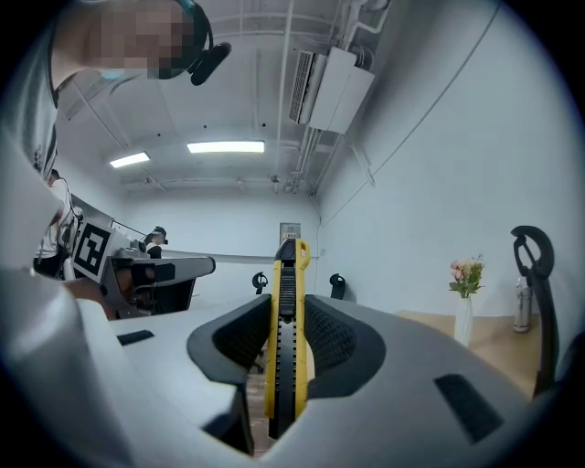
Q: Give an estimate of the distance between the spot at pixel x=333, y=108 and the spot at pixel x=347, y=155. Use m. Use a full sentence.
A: From the spot at pixel x=333, y=108 to the spot at pixel x=347, y=155 it is 0.81 metres.
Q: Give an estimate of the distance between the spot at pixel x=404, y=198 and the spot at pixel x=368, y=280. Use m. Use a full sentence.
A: From the spot at pixel x=404, y=198 to the spot at pixel x=368, y=280 it is 0.97 metres.
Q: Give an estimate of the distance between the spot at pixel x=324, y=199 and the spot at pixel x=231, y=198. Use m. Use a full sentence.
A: From the spot at pixel x=324, y=199 to the spot at pixel x=231, y=198 it is 2.18 metres.
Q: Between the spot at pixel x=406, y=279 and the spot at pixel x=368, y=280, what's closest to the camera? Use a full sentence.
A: From the camera's viewpoint, the closer of the spot at pixel x=406, y=279 and the spot at pixel x=368, y=280 is the spot at pixel x=406, y=279.
